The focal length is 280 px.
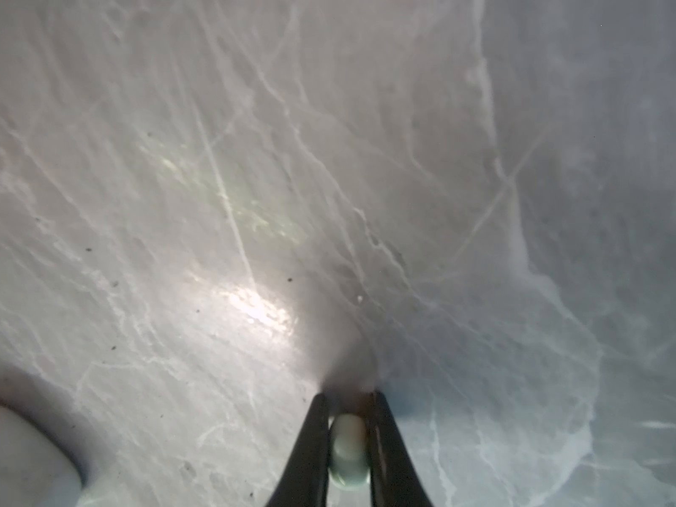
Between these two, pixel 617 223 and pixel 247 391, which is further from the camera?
pixel 247 391

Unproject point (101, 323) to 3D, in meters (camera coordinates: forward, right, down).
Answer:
(0.097, -0.077, 0.021)

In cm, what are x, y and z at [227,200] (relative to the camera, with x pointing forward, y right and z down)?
(8.0, -3.0, -1.4)

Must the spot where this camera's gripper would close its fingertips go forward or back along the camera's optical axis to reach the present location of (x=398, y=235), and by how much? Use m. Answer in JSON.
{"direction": "back", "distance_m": 0.018}

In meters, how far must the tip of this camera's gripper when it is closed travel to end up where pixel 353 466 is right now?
0.015

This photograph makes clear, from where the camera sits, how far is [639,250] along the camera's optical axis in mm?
73

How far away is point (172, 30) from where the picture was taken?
0.068m

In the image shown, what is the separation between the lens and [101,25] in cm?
6.9

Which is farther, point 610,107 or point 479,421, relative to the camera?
point 479,421

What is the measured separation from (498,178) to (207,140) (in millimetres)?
76

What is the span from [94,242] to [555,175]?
13.0 centimetres

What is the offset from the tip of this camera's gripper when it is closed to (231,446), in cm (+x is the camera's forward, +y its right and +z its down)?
(1.4, -4.2, 1.9)

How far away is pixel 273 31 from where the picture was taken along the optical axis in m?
0.066

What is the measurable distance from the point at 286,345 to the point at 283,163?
5.3cm

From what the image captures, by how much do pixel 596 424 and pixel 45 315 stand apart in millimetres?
184

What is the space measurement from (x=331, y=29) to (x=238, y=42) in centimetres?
2.2

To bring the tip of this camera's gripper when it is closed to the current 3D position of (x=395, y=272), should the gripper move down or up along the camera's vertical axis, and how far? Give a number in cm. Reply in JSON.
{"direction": "up", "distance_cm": 4.3}

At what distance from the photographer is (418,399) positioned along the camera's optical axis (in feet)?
0.312

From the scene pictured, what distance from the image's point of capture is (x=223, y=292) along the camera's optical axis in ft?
0.292

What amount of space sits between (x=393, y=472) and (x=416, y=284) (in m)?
0.042

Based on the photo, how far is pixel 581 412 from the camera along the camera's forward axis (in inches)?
3.57

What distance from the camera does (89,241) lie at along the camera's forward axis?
0.088m

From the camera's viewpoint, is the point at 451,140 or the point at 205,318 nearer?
the point at 451,140

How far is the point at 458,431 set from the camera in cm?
9.8

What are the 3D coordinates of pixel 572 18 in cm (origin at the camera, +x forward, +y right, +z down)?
(5.9, 5.2, -4.8)
